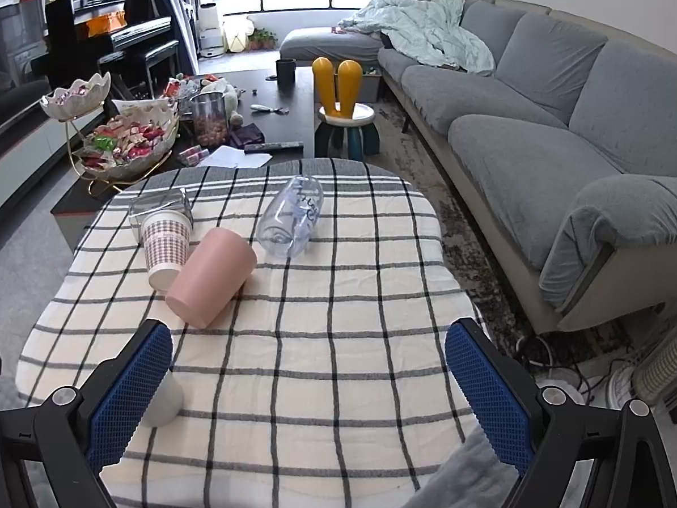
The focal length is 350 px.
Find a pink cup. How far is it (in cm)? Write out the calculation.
Pixel: (212, 278)
Edge pixels: (187, 258), (235, 295)
Size in pixels = sqrt((235 - 187)^2 + (295 - 258)^2) = 61 px
Real size ≈ 7.0 cm
Distance = focal length * real size / size in pixels = 350 * 7.0 / 61 = 40.2 cm
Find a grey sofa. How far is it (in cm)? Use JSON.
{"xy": [586, 130], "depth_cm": 102.1}
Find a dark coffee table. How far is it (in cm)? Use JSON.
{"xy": [269, 119], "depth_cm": 110.0}
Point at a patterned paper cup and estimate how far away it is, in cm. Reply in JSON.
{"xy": [165, 246], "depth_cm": 41.2}
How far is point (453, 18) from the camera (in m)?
2.10
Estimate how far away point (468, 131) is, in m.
1.04
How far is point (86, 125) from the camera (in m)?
1.94
